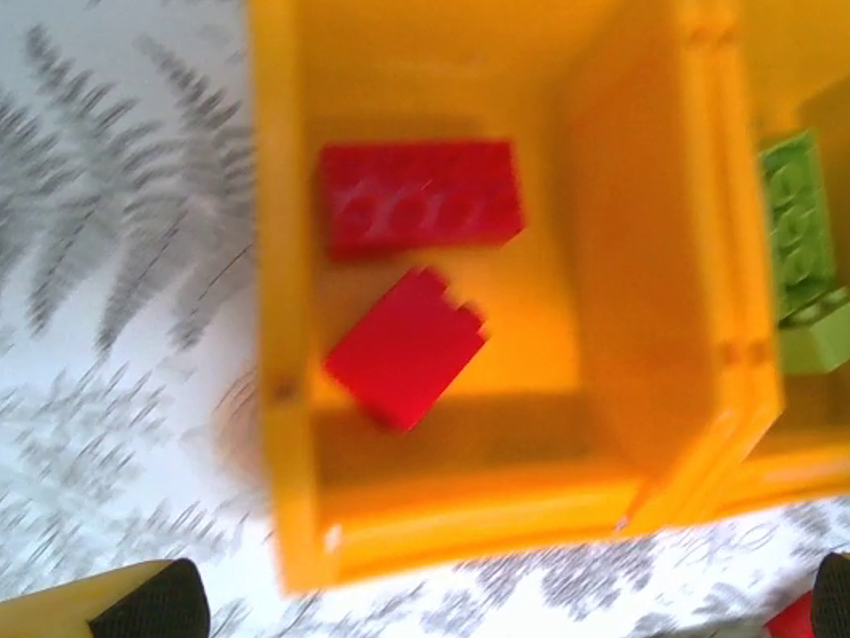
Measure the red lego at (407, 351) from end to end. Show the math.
Physical span ≈ 3.9 cm
Endpoints: (360, 402), (450, 306)
Span in the image = √((450 - 360)² + (402 - 306)²) = 132 px
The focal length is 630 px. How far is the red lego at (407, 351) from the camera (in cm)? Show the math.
Distance = focal length · physical span / span in the image = 630 · 3.9 / 132 = 18.6 cm
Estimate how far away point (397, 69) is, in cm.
22.0
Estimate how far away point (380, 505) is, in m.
0.173
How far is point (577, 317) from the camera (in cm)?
23.4
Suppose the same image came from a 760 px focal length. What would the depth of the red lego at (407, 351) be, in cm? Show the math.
Distance = focal length · physical span / span in the image = 760 · 3.9 / 132 = 22.5 cm
